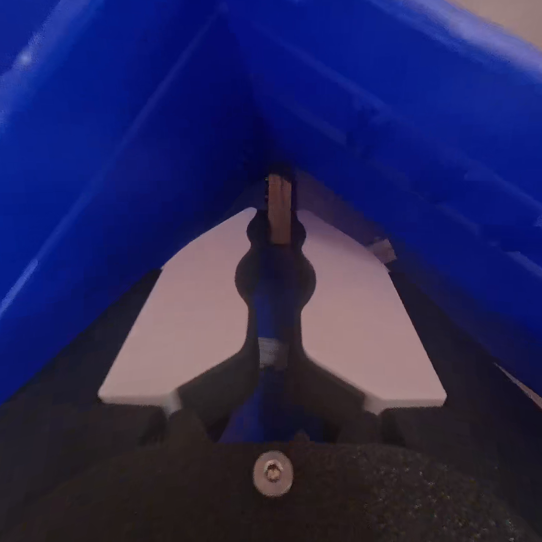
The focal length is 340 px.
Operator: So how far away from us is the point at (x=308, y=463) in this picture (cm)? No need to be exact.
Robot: ~5 cm
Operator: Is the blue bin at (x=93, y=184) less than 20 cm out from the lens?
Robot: yes
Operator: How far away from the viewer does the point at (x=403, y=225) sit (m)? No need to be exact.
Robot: ~0.12 m
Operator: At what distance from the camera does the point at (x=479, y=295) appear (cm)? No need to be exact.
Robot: ~13 cm
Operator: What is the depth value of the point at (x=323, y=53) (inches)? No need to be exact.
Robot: ~3 in
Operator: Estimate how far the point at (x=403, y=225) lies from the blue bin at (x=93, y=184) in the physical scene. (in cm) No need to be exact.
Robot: ~10 cm
